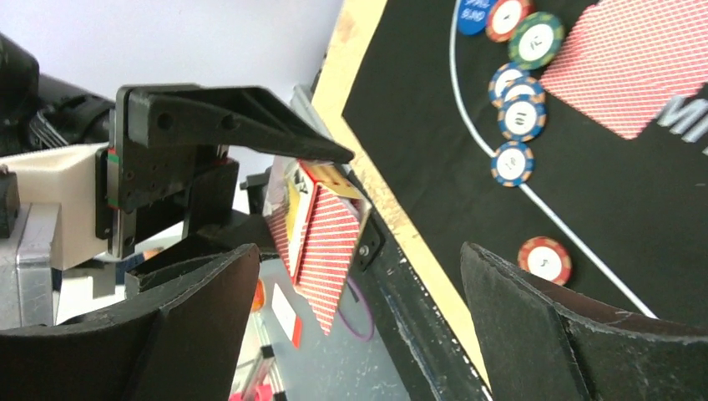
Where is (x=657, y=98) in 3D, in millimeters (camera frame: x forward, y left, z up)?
(232, -192, 69)

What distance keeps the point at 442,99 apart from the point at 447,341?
25.8 cm

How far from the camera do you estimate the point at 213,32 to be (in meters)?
0.568

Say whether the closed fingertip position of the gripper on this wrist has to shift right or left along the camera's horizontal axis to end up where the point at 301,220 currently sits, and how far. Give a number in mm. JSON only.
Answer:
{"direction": "left", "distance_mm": 30}

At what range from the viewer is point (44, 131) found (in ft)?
0.658

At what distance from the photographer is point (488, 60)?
34.0cm

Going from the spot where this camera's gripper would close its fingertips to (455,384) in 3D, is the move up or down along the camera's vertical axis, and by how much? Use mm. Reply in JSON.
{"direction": "down", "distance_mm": 160}

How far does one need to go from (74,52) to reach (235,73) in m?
0.224

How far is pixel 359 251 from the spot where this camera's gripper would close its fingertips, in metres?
0.362

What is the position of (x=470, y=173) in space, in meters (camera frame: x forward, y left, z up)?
(0.360, -0.109, 0.032)

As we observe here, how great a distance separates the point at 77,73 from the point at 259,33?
0.911 feet

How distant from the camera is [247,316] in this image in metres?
0.134

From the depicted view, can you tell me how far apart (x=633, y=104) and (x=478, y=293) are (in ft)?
0.688

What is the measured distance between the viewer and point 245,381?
0.912m

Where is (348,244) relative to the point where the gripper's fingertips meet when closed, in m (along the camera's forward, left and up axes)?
(0.010, 0.003, 0.009)

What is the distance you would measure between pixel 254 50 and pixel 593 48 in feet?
1.708

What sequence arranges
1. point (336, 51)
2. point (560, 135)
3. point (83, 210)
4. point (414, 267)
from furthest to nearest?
point (336, 51) > point (414, 267) > point (560, 135) > point (83, 210)

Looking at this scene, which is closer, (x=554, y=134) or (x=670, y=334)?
(x=670, y=334)

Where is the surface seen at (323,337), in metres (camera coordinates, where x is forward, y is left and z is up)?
(0.614, 0.063, -0.223)

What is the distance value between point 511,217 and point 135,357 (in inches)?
12.22

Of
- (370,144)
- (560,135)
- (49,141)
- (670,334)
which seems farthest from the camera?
(370,144)

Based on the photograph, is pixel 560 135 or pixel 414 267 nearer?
pixel 560 135

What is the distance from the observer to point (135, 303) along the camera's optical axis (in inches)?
3.25

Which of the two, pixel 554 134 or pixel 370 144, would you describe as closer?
pixel 554 134

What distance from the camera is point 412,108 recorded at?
429 millimetres

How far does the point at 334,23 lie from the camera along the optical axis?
24.90 inches

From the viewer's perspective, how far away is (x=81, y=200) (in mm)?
166
